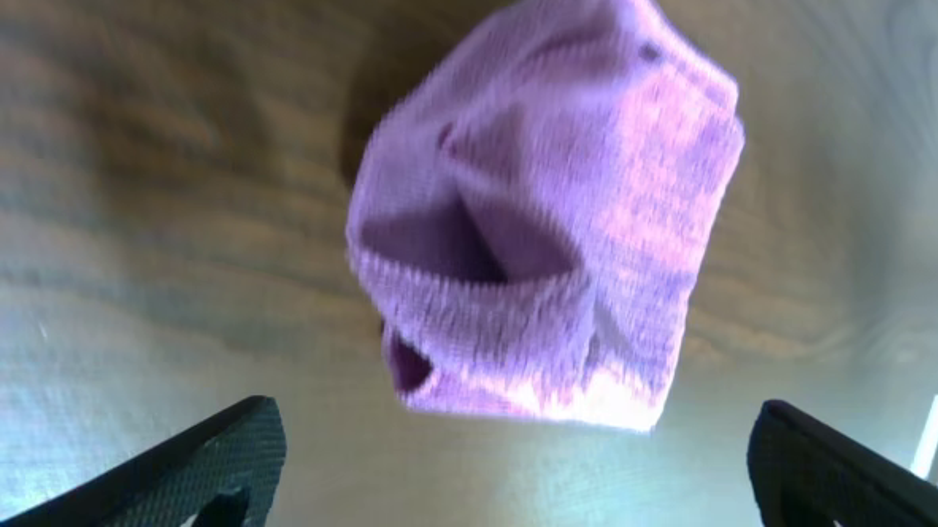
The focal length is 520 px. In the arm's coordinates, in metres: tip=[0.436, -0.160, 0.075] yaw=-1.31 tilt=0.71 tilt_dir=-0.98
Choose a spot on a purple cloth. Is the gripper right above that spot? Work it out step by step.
Purple cloth: pixel (551, 156)
Spot straight below the gripper: (405, 350)
Offset right in the picture: about 0.051 m
Offset up in the picture: about 0.043 m
Picture right, in the arm's axes = (cos(yaw), sin(yaw)) = (cos(-1.31), sin(-1.31)) = (0.258, -0.966)
Picture up, in the arm's axes = (-sin(yaw), cos(yaw)) = (0.966, 0.258)
Move = offset right * picture right + offset up * picture up = 0.051 * (0.258, -0.966) + 0.043 * (0.966, 0.258) = (0.055, -0.038) m
Goal = tip + move = (0.436, -0.160) + (0.055, -0.038) = (0.491, -0.198) m
Length of the move = sqrt(0.055^2 + (-0.038)^2) = 0.067 m
Lined up (within 0.02 m)? 0.067 >= 0.02, so no
